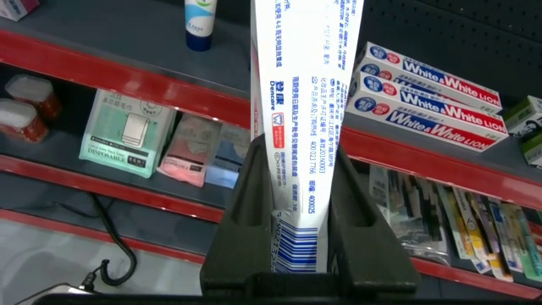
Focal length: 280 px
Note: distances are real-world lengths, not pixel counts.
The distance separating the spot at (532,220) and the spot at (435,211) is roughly 38.5 cm.
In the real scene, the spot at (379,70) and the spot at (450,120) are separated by 11.4 cm, point to point.
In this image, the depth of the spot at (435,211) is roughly 77.7 cm.
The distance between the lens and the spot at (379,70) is 39.1 cm.
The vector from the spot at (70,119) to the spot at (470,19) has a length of 92.8 cm.
